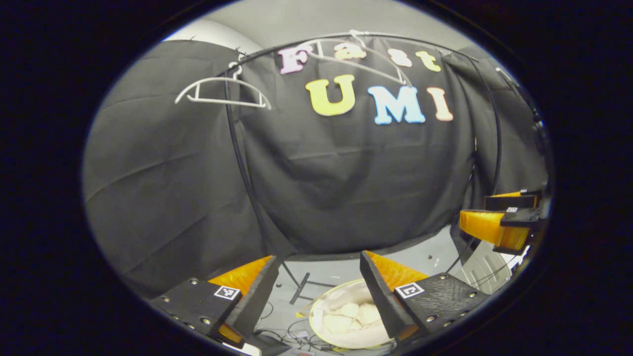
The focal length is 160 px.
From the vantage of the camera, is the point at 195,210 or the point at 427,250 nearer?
the point at 195,210

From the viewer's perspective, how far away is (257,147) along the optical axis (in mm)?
1023

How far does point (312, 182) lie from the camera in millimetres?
1027

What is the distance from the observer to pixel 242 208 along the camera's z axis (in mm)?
963

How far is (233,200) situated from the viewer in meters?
0.912

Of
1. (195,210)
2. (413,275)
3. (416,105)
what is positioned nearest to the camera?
(413,275)

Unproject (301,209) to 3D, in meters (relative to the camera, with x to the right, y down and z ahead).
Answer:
(-0.097, 0.239, 1.087)

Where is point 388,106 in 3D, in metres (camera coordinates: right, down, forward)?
(0.489, -0.560, 0.874)

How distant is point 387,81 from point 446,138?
0.642 m

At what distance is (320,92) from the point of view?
92.0 centimetres

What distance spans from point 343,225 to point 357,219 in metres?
0.114

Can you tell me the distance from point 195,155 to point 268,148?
0.492m

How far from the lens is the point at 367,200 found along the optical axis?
1.017 metres

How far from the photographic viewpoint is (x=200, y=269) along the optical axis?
61.4cm

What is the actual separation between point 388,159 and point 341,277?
101.9 centimetres

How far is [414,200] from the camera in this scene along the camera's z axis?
0.983 m

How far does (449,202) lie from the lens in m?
0.949

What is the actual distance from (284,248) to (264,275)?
1.218 meters

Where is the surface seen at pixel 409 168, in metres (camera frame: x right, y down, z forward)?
(0.636, -0.088, 0.932)

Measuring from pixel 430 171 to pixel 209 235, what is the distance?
1.521 metres

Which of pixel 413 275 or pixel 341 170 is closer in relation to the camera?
pixel 413 275

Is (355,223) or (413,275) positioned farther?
(355,223)

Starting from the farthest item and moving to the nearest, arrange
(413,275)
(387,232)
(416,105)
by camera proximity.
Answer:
(387,232), (416,105), (413,275)
